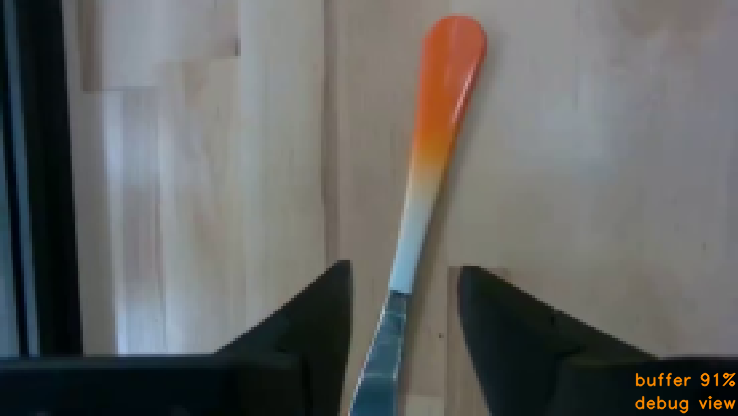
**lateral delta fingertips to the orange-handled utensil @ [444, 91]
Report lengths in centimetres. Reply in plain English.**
For the orange-handled utensil @ [444, 91]: 1.6 centimeters right.

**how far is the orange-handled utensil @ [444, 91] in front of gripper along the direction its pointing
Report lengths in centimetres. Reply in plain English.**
4.5 centimeters from the fingertips.

